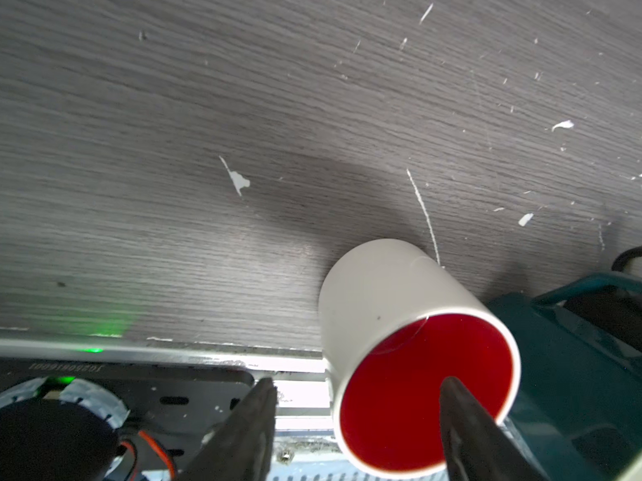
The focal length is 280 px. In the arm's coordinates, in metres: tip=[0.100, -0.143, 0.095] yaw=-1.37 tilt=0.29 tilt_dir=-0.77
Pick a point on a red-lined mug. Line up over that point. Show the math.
Red-lined mug: at (384, 287)
Spot straight below the gripper: (343, 361)
Gap right in the image ≈ 0.022 m
Gap up in the image ≈ 0.020 m
Image right, in the arm's axes = (cos(yaw), sin(yaw)) = (cos(-1.37), sin(-1.37)) = (0.199, -0.980)
Image up, in the arm's axes = (-sin(yaw), cos(yaw)) = (0.980, 0.199)
Move = gap right × image right + gap up × image up = 0.022 × (0.199, -0.980) + 0.020 × (0.980, 0.199) = (0.024, -0.018) m
New position = tip + move = (0.100, -0.143) + (0.024, -0.018) = (0.124, -0.161) m
Length of the move = √(0.024² + (-0.018)²) = 0.030 m
Lined up already (within 0.02 m)? 0.030 ≥ 0.02, so no
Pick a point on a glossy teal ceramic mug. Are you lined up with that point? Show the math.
Glossy teal ceramic mug: at (621, 428)
Spot straight below the gripper: (343, 361)
Gap right in the image ≈ 0.116 m
Gap up in the image ≈ -0.033 m
Image right, in the arm's axes = (cos(yaw), sin(yaw)) = (cos(-1.37), sin(-1.37)) = (0.199, -0.980)
Image up, in the arm's axes = (-sin(yaw), cos(yaw)) = (0.980, 0.199)
Move = gap right × image right + gap up × image up = 0.116 × (0.199, -0.980) + (-0.033) × (0.980, 0.199) = (-0.009, -0.120) m
New position = tip + move = (0.100, -0.143) + (-0.009, -0.120) = (0.091, -0.263) m
Length of the move = √((-0.009)² + (-0.120)²) = 0.120 m
Lined up (within 0.02 m)? 0.120 ≥ 0.02, so no
